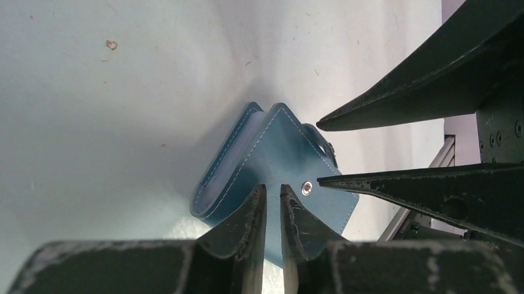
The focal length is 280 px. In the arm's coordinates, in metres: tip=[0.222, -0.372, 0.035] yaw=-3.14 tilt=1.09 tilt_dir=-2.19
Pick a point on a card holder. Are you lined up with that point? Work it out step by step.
Card holder: pixel (276, 152)
Spot straight below the gripper: (272, 190)
Error right in the picture ~ 0.007 m
Error up in the picture ~ 0.019 m
Picture right, in the arm's axes = (cos(yaw), sin(yaw)) = (cos(-3.14), sin(-3.14)) = (-1.000, -0.002)
Picture up, in the arm's axes = (-sin(yaw), cos(yaw)) = (0.002, -1.000)
Move = error right * picture right + error up * picture up = 0.007 * (-1.000, -0.002) + 0.019 * (0.002, -1.000) = (-0.007, -0.019) m
New position = tip + move = (0.222, -0.372) + (-0.007, -0.019) = (0.215, -0.391) m
Length of the move = sqrt((-0.007)**2 + (-0.019)**2) = 0.02025 m
Lined up (within 0.02 m)? 0.02025 >= 0.02, so no
